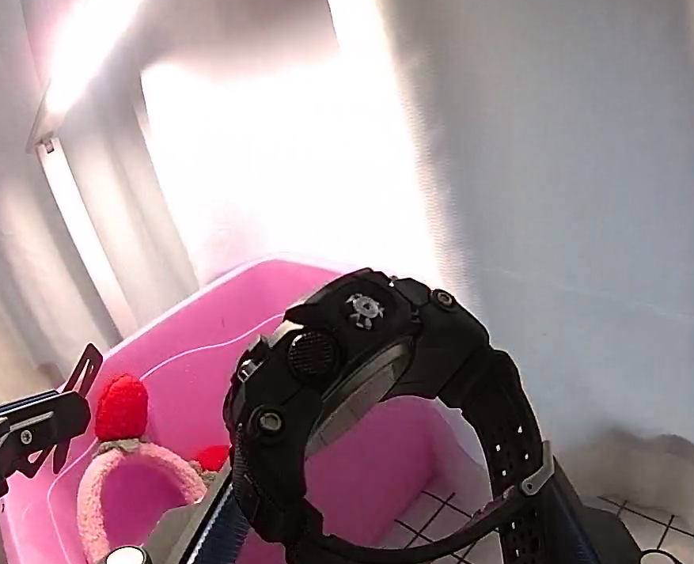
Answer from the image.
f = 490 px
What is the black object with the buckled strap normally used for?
Telling the time on the wrist

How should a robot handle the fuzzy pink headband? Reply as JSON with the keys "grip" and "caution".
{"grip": "pinch the soft band gently", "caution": "avoid pulling on the red decorations"}

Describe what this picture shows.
A black sport watch is held up close to the camera above a pink plastic tub containing a fuzzy pink band with red decorations, with pale curtains and a bright light behind.

What's the distance to the tub at (262, 278) from the camera position?
19.4 in

